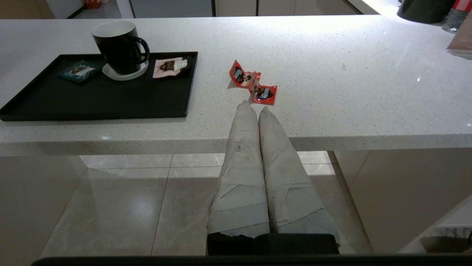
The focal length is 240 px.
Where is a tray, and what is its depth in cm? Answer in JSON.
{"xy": [54, 99], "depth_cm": 48.0}
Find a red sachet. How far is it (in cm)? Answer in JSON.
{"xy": [263, 92], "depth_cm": 49.1}
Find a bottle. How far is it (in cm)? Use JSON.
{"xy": [454, 14], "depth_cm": 66.8}
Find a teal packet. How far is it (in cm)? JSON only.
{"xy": [81, 71], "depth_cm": 55.3}
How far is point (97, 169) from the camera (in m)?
1.492
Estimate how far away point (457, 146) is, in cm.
42.5
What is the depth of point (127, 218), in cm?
128.2
